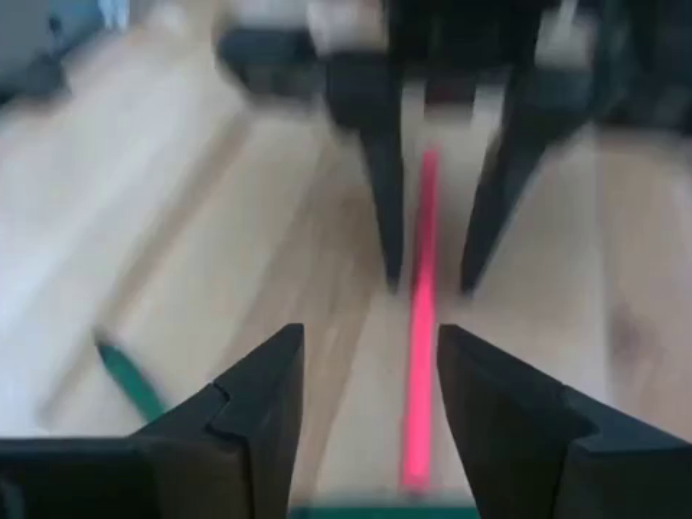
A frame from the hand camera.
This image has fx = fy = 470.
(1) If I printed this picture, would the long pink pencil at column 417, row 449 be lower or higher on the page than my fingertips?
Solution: In the picture, the long pink pencil at column 417, row 449 appears lower than the fingertips.
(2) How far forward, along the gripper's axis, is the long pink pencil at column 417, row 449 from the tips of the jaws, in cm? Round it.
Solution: 2 centimeters or so.
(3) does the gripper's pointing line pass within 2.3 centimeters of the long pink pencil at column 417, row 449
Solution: No
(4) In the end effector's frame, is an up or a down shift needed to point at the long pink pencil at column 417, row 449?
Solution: The gripper should go down.
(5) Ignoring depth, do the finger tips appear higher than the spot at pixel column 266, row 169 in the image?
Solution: No.
